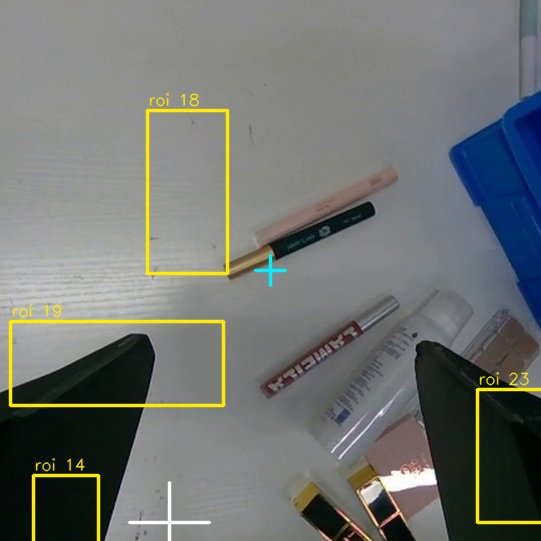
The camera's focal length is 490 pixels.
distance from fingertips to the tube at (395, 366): 24.4 centimeters
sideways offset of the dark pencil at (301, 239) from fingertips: right: 0.5 centimeters
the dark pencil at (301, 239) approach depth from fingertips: 19.6 centimeters
